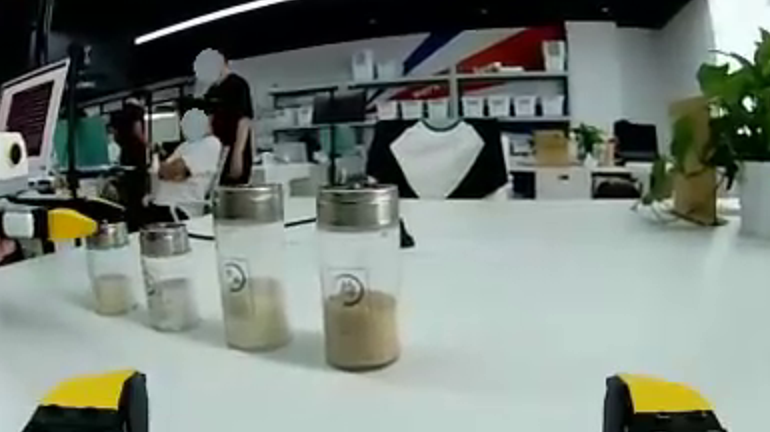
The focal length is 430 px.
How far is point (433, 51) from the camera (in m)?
4.949
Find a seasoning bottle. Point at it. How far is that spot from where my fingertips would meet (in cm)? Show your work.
Where the fingertips would meet: at (409, 364), depth ≈ 12.8 cm
Seasoning bottle: at (361, 235), depth ≈ 26.0 cm
Forward = object depth - fingertip depth = 26.0 - 12.8 = 13.2 cm
Right of the fingertips ≈ -2.0 cm
Down from the fingertips ≈ -2.9 cm
Straight-line distance = sqrt(forward^2 + right^2 + down^2) = sqrt(13.2^2 + (-2.0)^2 + (-2.9)^2) = 13.7 cm
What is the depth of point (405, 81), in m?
5.052
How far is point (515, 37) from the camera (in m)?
4.607
